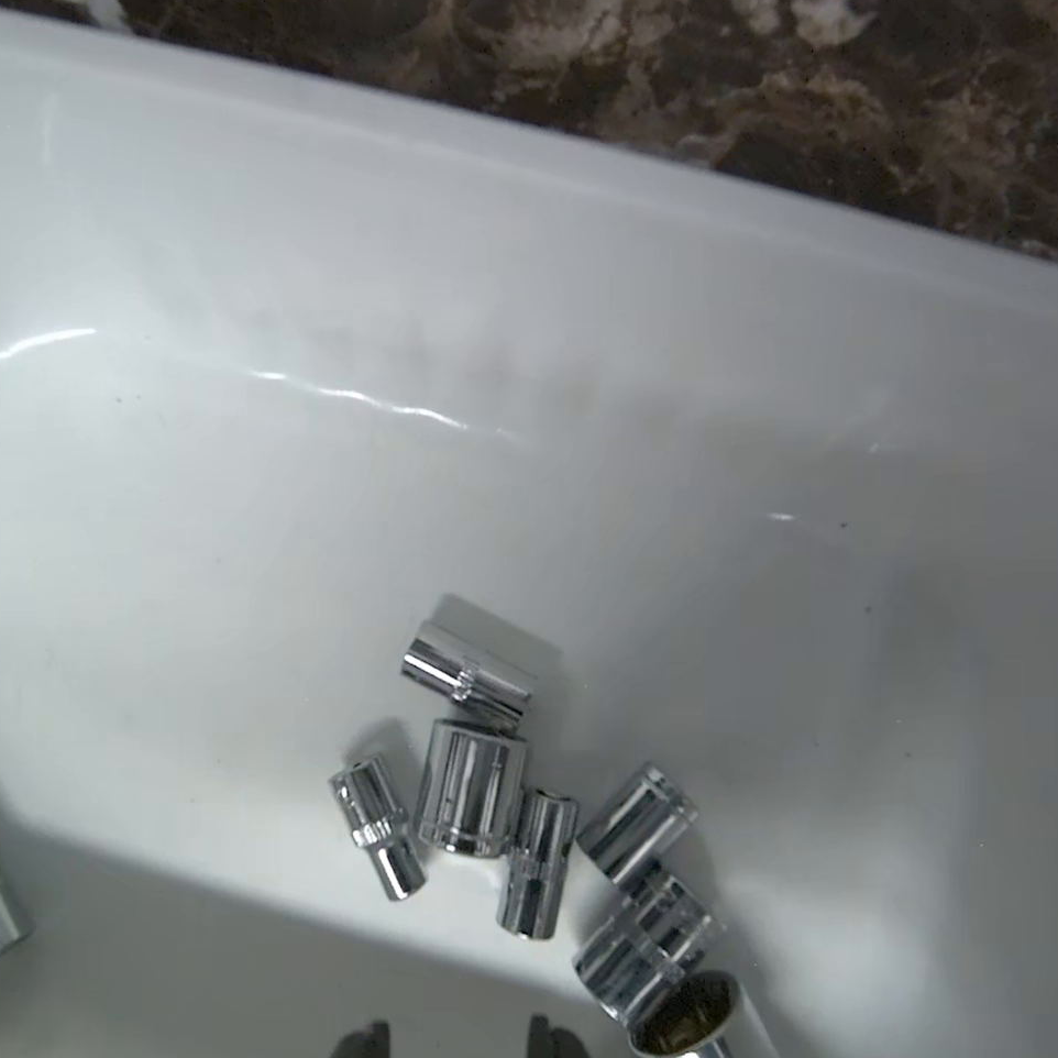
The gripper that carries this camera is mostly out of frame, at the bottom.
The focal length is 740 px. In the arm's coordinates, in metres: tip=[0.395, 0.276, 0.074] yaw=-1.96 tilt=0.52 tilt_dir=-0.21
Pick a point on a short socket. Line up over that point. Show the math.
Short socket: at (476, 762)
Where the gripper would land: (479, 913)
Error right in the image ≈ 0.000 m
Error up in the image ≈ 0.029 m
Image right, in the arm's axes = (cos(yaw), sin(yaw)) = (cos(-1.96), sin(-1.96)) = (-0.379, -0.925)
Image up, in the arm's axes = (-sin(yaw), cos(yaw)) = (0.925, -0.379)
Move = error right × image right + error up × image up = 0.000 × (-0.379, -0.925) + 0.029 × (0.925, -0.379) = (0.027, -0.011) m
New position = tip + move = (0.395, 0.276) + (0.027, -0.011) = (0.422, 0.265) m
Distance to move = √(0.027² + (-0.011)²) = 0.029 m
Already lined up (within 0.02 m)? 0.029 ≥ 0.02, so no
